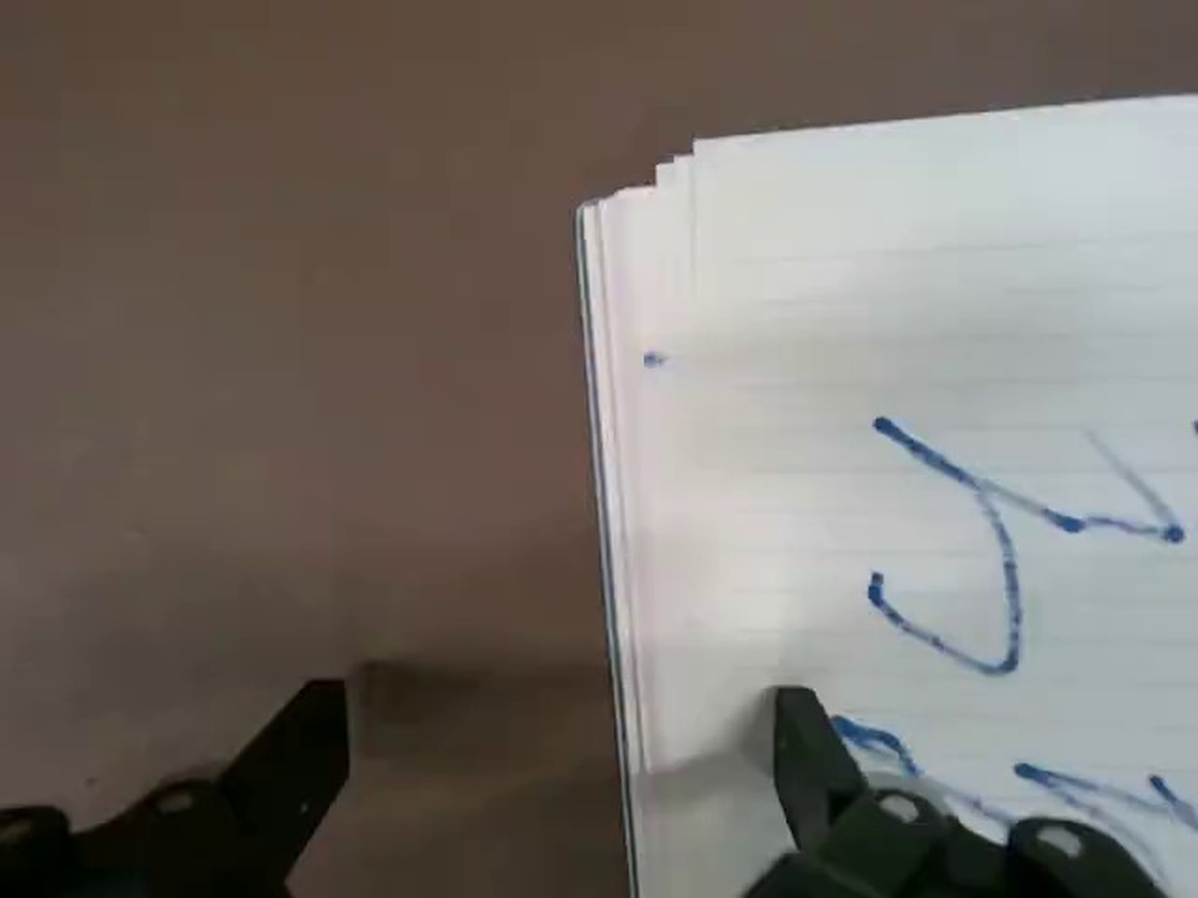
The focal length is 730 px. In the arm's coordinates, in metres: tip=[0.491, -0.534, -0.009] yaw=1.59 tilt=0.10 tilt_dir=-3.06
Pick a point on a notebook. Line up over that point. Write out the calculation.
Notebook: at (891, 354)
Spot straight below the gripper: (563, 694)
Gap right in the picture ≈ 0.063 m
Gap up in the picture ≈ 0.071 m
Picture right, in the arm's axes = (cos(yaw), sin(yaw)) = (cos(1.59), sin(1.59)) = (-0.019, 1.000)
Picture up, in the arm's axes = (-sin(yaw), cos(yaw)) = (-1.000, -0.019)
Move = gap right × picture right + gap up × picture up = 0.063 × (-0.019, 1.000) + 0.071 × (-1.000, -0.019) = (-0.072, 0.062) m
Target = tip + move = (0.491, -0.534) + (-0.072, 0.062) = (0.419, -0.472) m
Distance to move = √((-0.072)² + 0.062²) = 0.095 m
Lined up before the move (within 0.02 m)? 0.095 ≥ 0.02, so no
